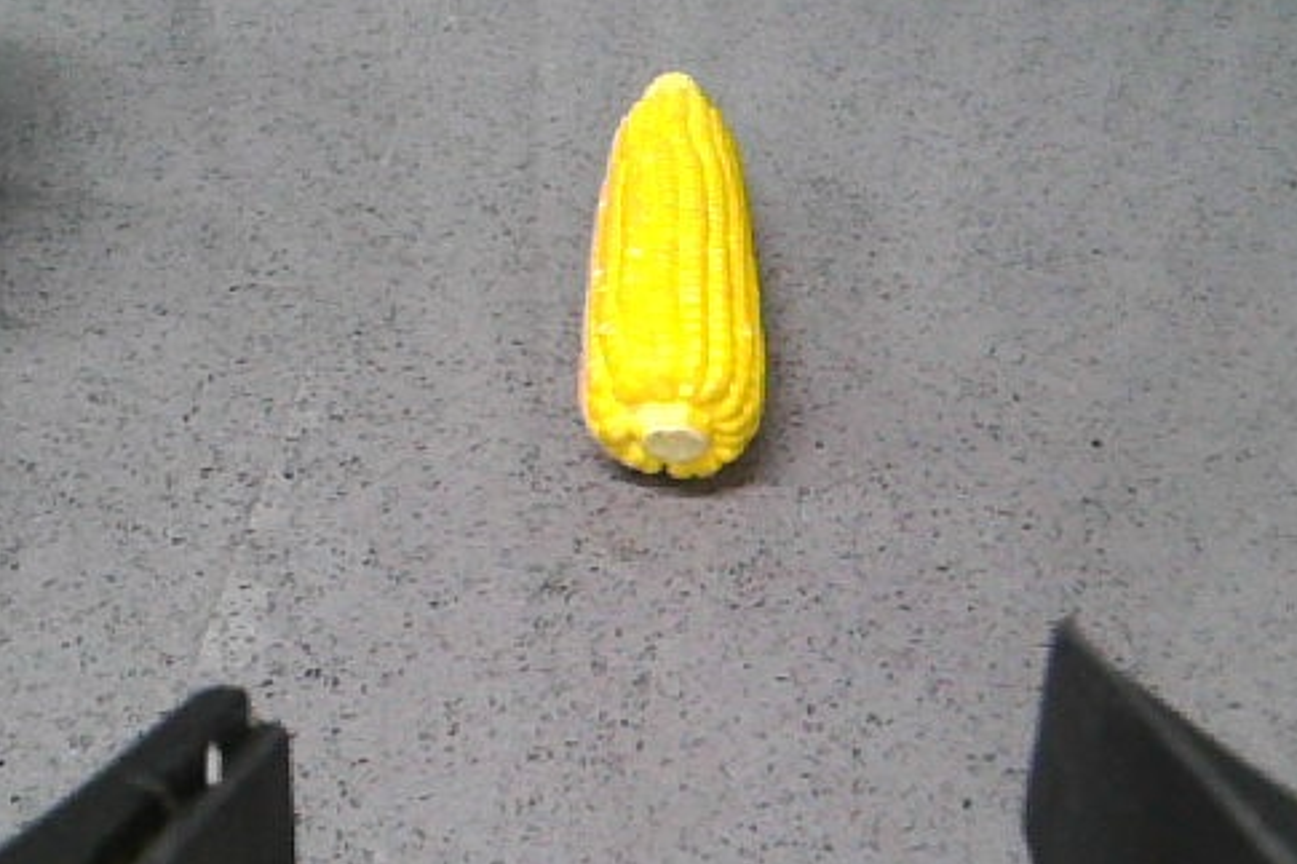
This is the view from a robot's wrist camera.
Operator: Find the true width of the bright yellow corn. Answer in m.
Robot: 0.048
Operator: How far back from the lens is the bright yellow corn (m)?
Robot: 0.346
